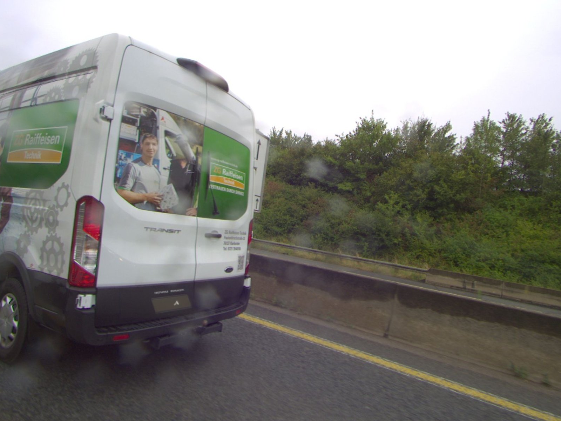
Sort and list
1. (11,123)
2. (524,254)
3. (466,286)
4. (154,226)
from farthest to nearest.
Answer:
(524,254) → (466,286) → (11,123) → (154,226)

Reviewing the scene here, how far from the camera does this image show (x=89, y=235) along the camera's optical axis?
2.43 m

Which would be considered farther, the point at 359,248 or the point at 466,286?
the point at 359,248

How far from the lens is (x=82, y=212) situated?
8.11 feet

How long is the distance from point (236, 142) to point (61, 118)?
1.46m

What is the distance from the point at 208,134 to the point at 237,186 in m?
0.60

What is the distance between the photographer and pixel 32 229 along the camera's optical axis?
2836mm

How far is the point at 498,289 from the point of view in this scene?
61.6ft

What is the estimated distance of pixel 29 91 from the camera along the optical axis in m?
3.33

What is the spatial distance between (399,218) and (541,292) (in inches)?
462

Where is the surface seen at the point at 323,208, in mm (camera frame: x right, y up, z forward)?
(3981, 152, 32079)

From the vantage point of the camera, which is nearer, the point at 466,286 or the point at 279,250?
the point at 466,286

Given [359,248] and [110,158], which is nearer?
[110,158]

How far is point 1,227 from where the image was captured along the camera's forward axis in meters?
3.16

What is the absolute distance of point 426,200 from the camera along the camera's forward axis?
97.2ft

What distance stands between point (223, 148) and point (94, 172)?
3.90 feet

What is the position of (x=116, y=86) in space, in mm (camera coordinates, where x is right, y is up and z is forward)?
(-1163, 849, 2519)

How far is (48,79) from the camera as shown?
9.87 ft

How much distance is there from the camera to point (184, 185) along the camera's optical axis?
9.48 feet

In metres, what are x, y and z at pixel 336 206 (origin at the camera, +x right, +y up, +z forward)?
(5.21, 0.40, 31.99)

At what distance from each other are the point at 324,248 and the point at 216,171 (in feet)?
83.3

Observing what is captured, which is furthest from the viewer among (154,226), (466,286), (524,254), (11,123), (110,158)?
(524,254)

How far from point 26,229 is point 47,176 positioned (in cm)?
49
